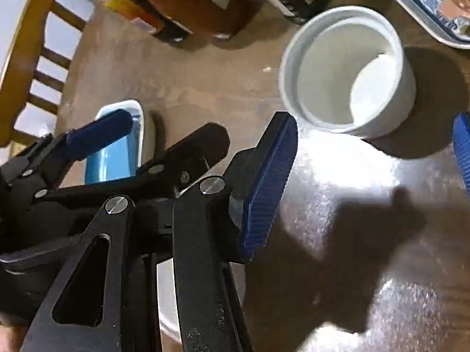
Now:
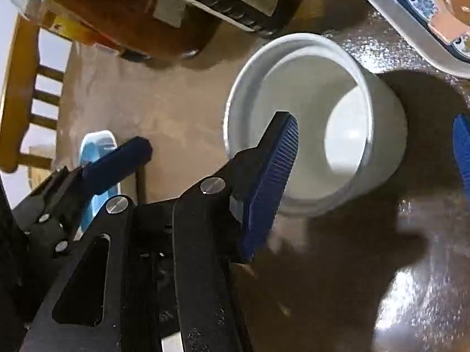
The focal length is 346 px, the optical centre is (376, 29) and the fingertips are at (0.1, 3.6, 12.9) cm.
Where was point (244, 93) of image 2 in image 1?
[294, 57]
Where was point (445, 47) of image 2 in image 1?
[444, 30]
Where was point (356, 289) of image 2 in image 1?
[355, 256]
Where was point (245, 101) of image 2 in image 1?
[294, 64]
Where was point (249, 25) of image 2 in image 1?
[291, 10]
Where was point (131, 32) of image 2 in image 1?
[181, 8]
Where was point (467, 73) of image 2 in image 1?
[459, 45]
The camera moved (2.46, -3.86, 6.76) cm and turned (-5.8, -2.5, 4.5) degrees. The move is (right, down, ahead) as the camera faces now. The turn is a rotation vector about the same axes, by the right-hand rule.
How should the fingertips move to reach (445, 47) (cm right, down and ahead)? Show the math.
In image 1: (444, 30)
Lens distortion: small
With the camera's turn undone = (444, 30) rotated by (5.8, 2.5, -4.5) degrees = (459, -11)
Shift in y = -11 - 47 = -58 px
Pixels from centre = -11 - 29 = -40 px
Depth = (focal length * move down - pixels from centre * move ahead) / shift = (346 * (-3.86) - (-40) * 6.76) / (-58) = (-1335.56 - (-270.4)) / (-58) = -1065.16 / (-58) = 18.4 cm
Right of the camera = (x - centre x) * depth / focal length = (445 - 376) * 18.4 / 346 = 3.7 cm
Down from the camera = (y - centre y) * depth / focal length = (47 - 29) * 18.4 / 346 = 1.0 cm
From the fingertips = (right, down, depth) - fingertips = (3.7, 1.0, 18.4) - (0.1, 3.6, 12.9) = (3.6, -2.6, 5.5) cm
Is that point where the fingertips would close? no
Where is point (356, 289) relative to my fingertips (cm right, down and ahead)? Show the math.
In image 1: (355, 256)
Lens distortion: too large to triangulate
Depth ≈ 16.2 cm
Right of the camera ≈ -1.2 cm
Down from the camera ≈ 15.4 cm
From the fingertips = (right, down, depth) - fingertips = (-1.2, 15.4, 16.2) - (0.1, 3.6, 12.9) = (-1.3, 11.8, 3.3) cm
Is that point where the fingertips would close? no
